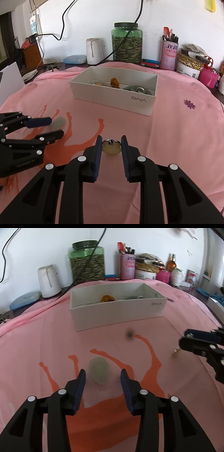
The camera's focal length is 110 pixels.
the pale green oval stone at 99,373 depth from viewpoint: 12.9 cm
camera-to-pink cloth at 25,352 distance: 14.4 cm
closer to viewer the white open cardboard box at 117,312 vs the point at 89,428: the point at 89,428
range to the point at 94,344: 16.1 cm
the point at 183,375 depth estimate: 12.5 cm
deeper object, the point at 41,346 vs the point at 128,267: the point at 128,267
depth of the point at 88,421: 8.8 cm
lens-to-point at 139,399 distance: 7.2 cm
